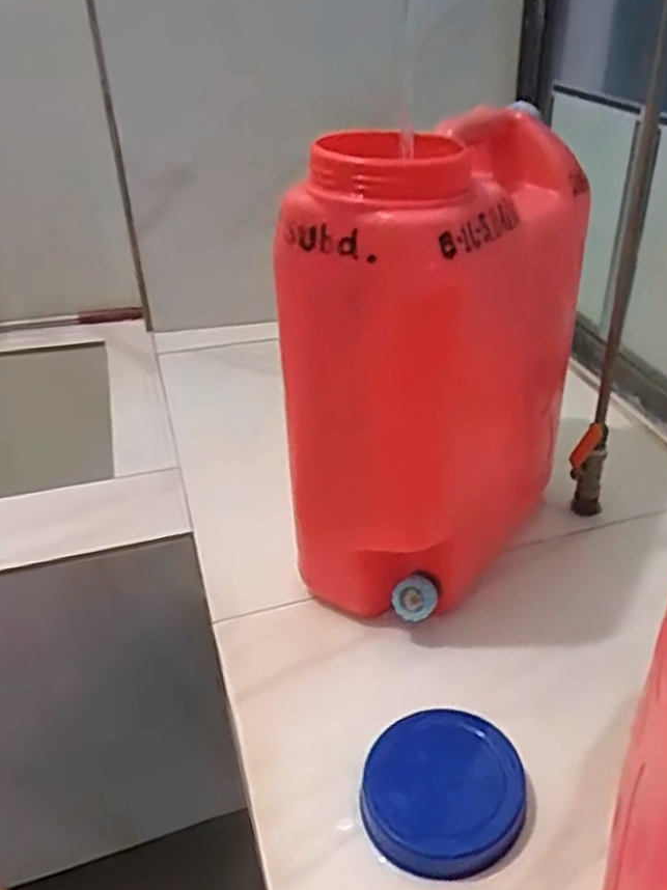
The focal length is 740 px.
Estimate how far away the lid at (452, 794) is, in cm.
54.6
